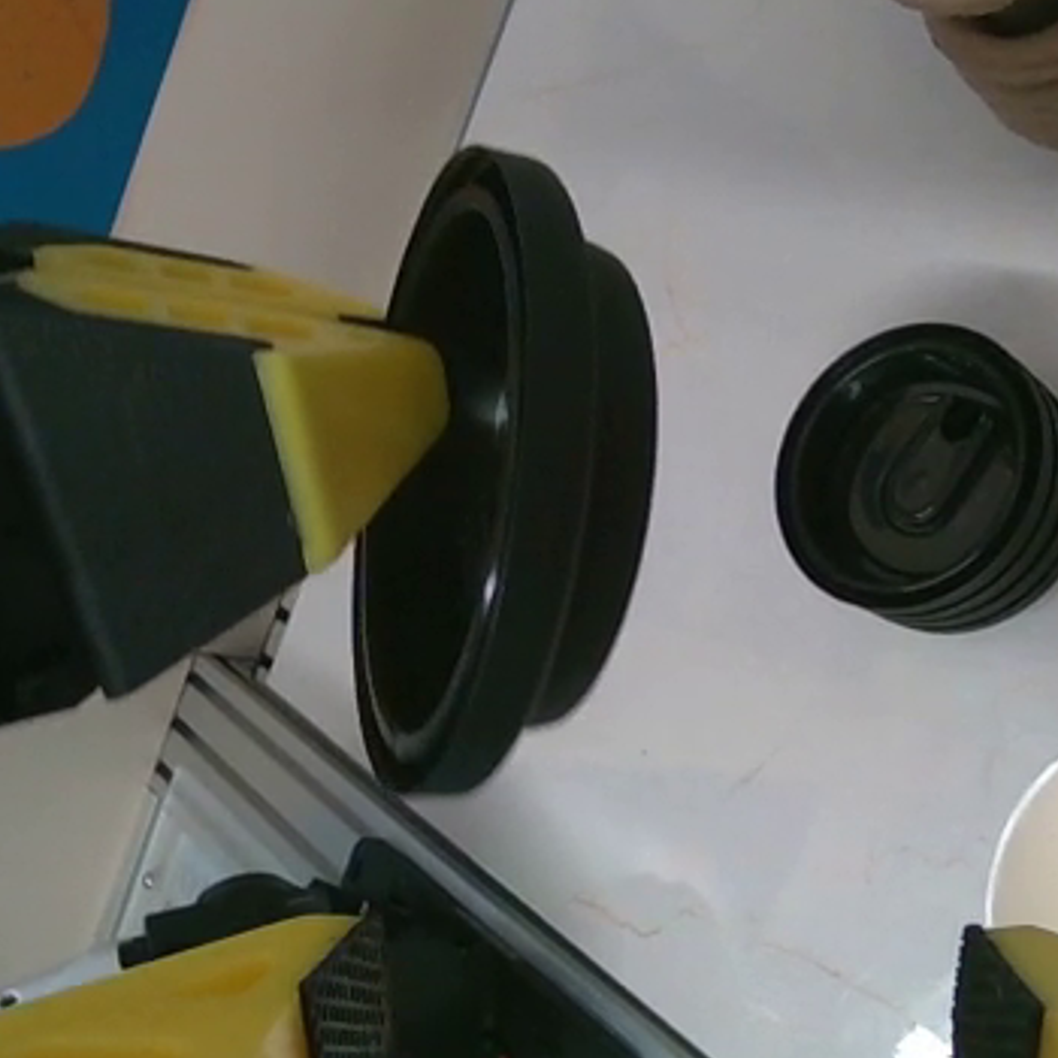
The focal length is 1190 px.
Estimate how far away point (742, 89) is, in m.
0.512
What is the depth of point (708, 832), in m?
0.447
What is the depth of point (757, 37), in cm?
51.3
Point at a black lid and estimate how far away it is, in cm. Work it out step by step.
Pixel: (935, 473)
Edges: (822, 377), (1038, 593)
Apparent size = √((1038 − 822)² + (593 − 377)²) = 305 px
Physical size ≈ 9.5 cm
Distance from the camera = focal length × physical size / apparent size = 1190 × 9.5 / 305 = 37.1 cm
